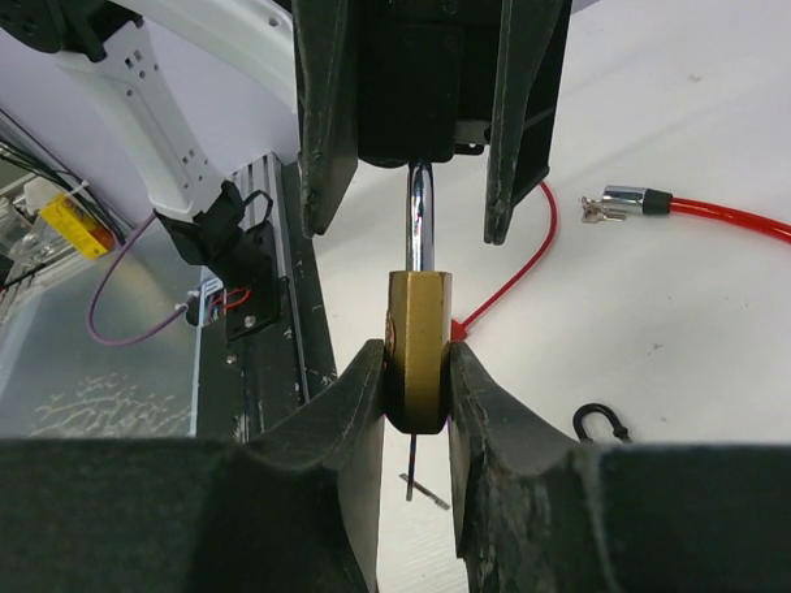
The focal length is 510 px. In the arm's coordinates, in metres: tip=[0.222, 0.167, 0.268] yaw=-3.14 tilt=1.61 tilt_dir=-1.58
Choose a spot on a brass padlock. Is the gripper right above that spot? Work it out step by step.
Brass padlock: pixel (418, 336)
Going straight down, the gripper lands at: (568, 566)
Gap right in the picture ~ 0.010 m (measured in the arm's xy plane; from this camera angle, the point appears left of the landing spot)
Gap up in the picture ~ -0.014 m (measured in the arm's xy plane; from this camera angle, the point appears above the landing spot)
Picture right, in the arm's axes = (cos(yaw), sin(yaw)) = (cos(-3.14), sin(-3.14)) = (-1.000, -0.002)
Picture up, in the arm's axes = (-sin(yaw), cos(yaw)) = (0.002, -1.000)
Move = gap right * picture right + gap up * picture up = 0.010 * (-1.000, -0.002) + (-0.014) * (0.002, -1.000) = (-0.010, 0.014) m
Target = tip + move = (0.222, 0.167) + (-0.010, 0.014) = (0.212, 0.181) m
Length of the move = sqrt((-0.010)**2 + 0.014**2) = 0.017 m
Lined up (within 0.02 m)? 0.017 < 0.02, so yes
